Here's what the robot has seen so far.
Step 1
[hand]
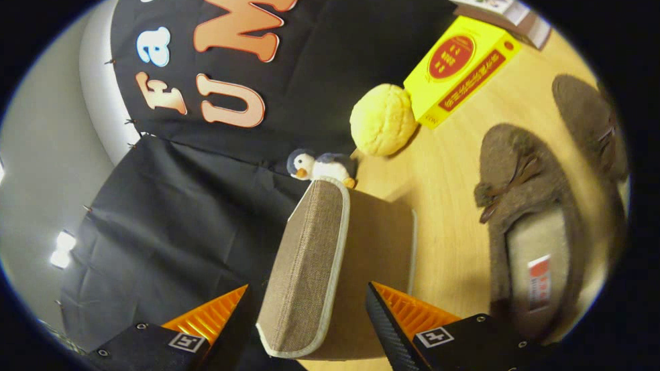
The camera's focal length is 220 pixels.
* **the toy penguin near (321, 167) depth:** 63 cm
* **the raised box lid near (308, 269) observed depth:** 20 cm
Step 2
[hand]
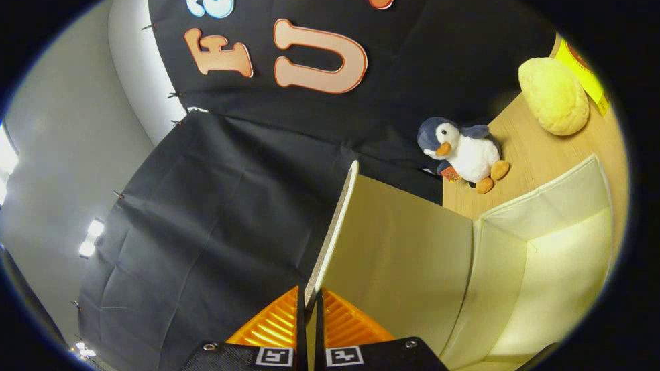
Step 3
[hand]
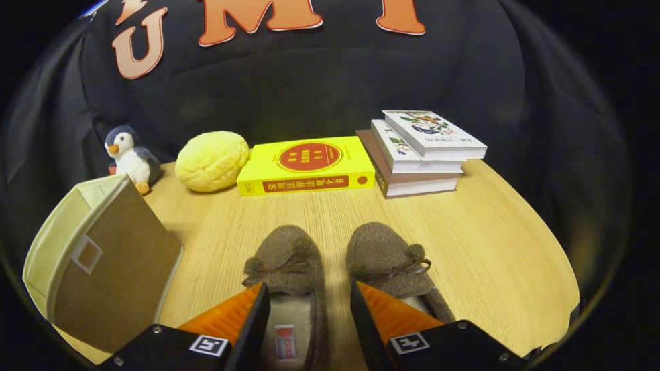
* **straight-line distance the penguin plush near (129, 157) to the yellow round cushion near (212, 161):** 30 cm
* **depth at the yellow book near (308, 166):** 42 cm
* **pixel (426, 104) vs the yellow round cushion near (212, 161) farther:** Pixel (426, 104)
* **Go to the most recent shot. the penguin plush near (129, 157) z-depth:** 39 cm
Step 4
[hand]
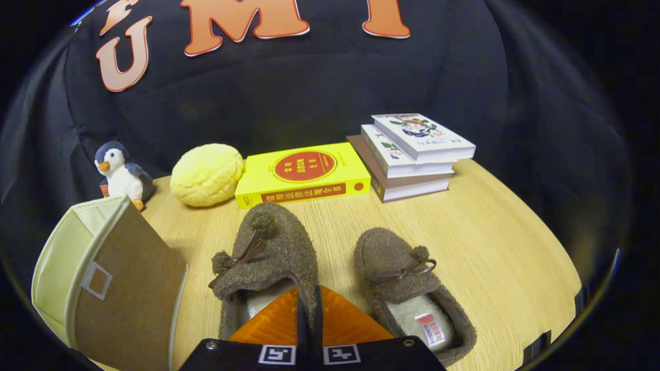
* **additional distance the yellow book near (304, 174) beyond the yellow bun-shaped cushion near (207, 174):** 7 cm
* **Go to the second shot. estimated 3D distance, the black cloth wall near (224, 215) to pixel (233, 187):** 14 cm
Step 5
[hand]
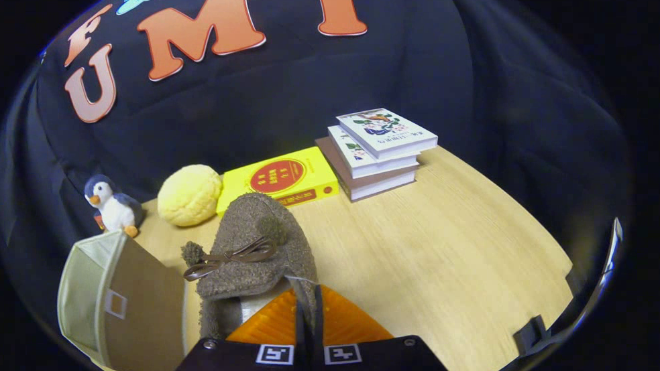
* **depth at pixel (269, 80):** 54 cm
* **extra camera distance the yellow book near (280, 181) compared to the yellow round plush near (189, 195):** 9 cm
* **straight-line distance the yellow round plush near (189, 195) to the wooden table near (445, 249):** 47 cm
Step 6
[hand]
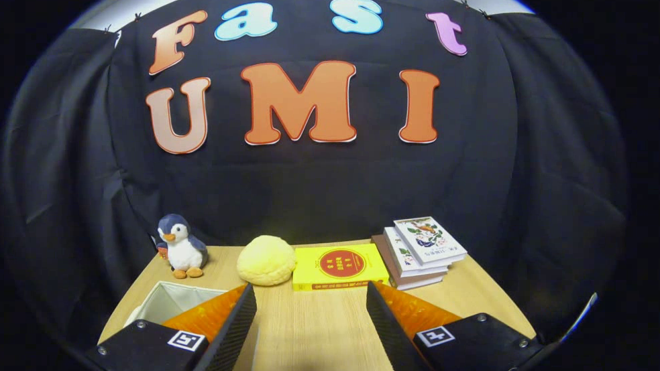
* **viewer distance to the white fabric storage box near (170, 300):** 31 cm
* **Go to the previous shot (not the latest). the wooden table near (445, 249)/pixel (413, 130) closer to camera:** The wooden table near (445, 249)
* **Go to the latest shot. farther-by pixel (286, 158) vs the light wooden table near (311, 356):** 40 cm
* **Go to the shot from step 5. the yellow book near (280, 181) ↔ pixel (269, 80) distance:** 35 cm
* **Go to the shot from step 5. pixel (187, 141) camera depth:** 57 cm
